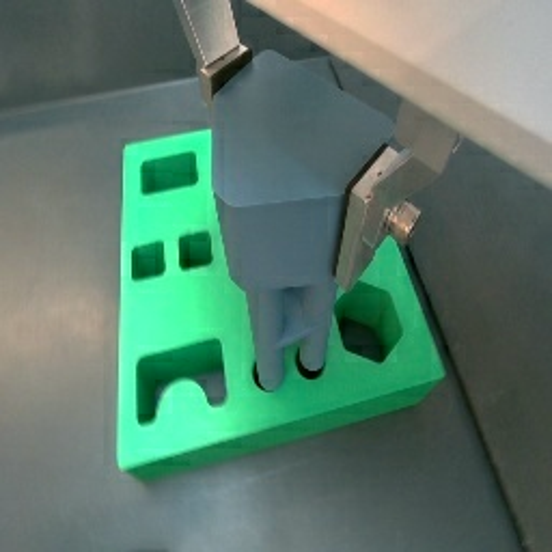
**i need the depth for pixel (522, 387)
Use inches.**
Approx. 9.9 inches.

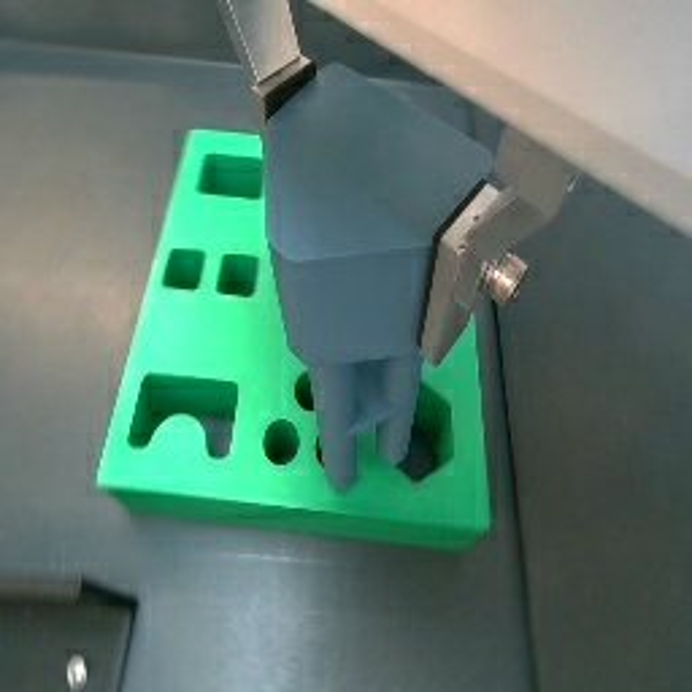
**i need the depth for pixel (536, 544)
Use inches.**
Approx. 10.9 inches.

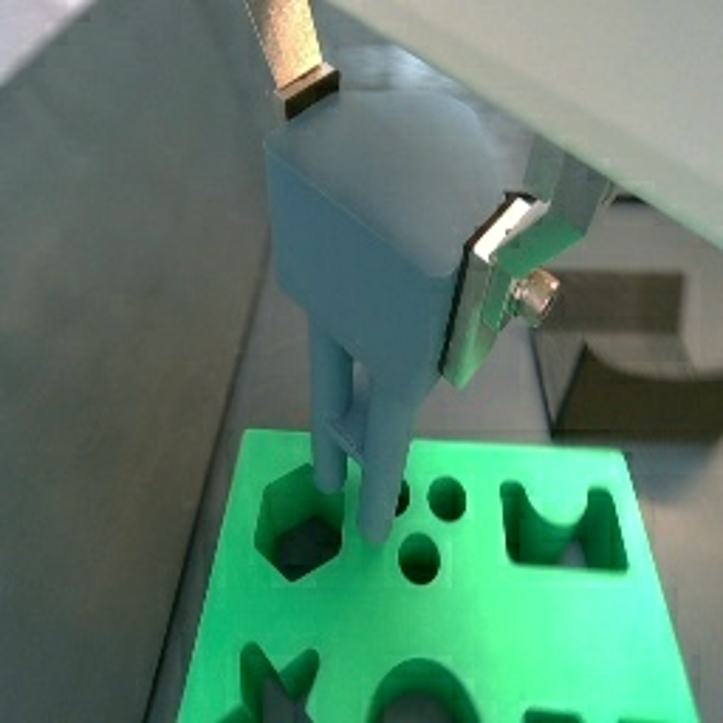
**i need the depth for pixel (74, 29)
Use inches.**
Approx. 13.1 inches.

